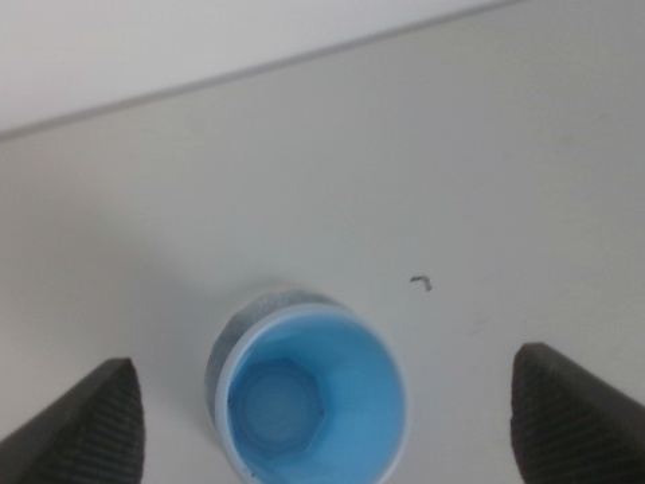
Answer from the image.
What's the range from the camera to the mottled grey cup mat at (270, 300)? Roughly is fine.
Answer:
about 314 mm
How far back from the lens is the spot at (402, 58)? Roughly is fine.
Answer:
about 380 mm
i need the depth for the spot at (370, 67)
Roughly is fine.
Answer:
about 372 mm
camera to the spot at (82, 441) longer than camera to the spot at (79, 283)? Answer yes or no.
Answer:
no
How far does the camera sit from the spot at (597, 168)? Roughly is fine.
Answer:
about 395 mm
